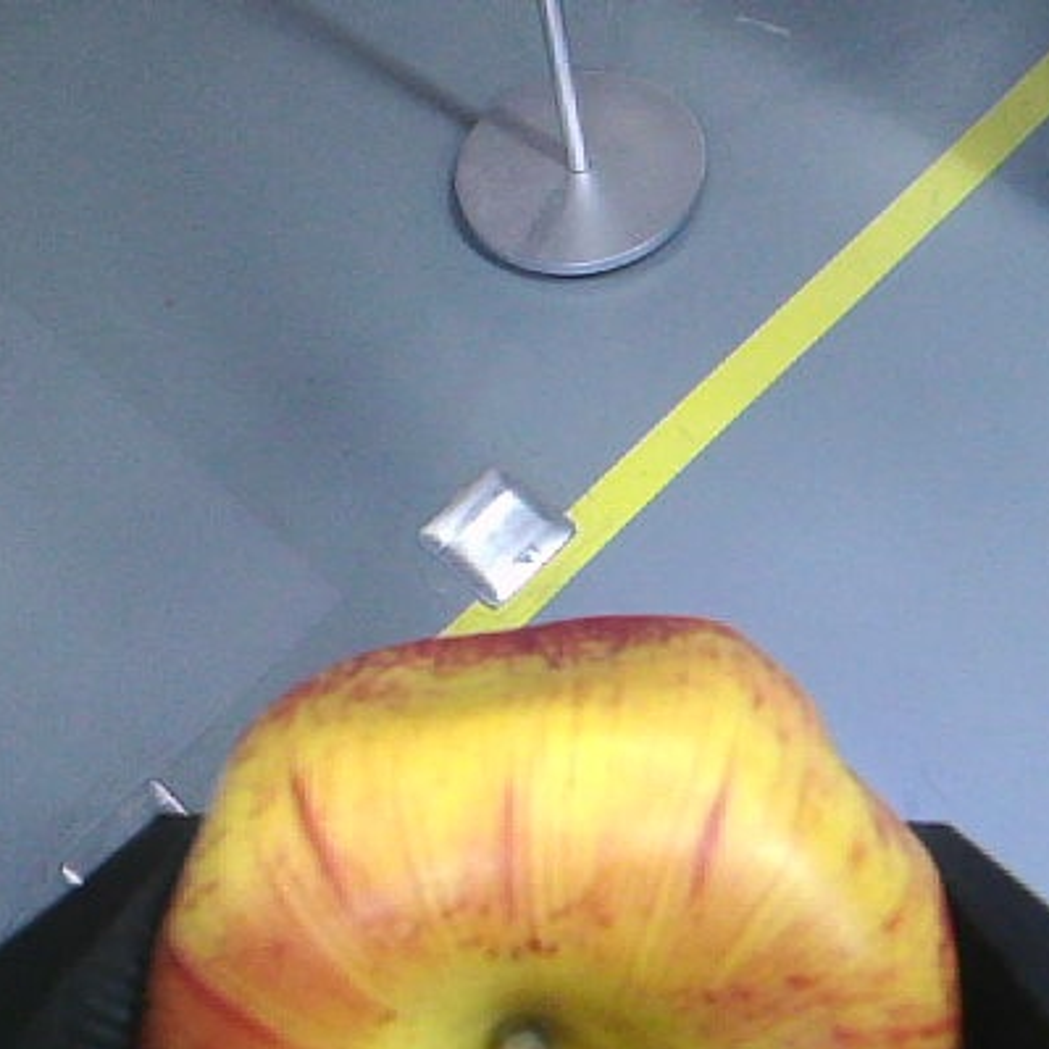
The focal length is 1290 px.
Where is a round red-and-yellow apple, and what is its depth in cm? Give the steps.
Position in the image: (553, 958)
Opposite edges: (159, 939), (950, 939)
Apparent span = 950 - 159 = 791 px
Physical span ≈ 5.9 cm
Distance = focal length × physical span / apparent span = 1290 × 5.9 / 791 = 9.6 cm
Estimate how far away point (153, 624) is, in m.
1.283
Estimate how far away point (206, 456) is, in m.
1.366
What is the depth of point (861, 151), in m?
1.439
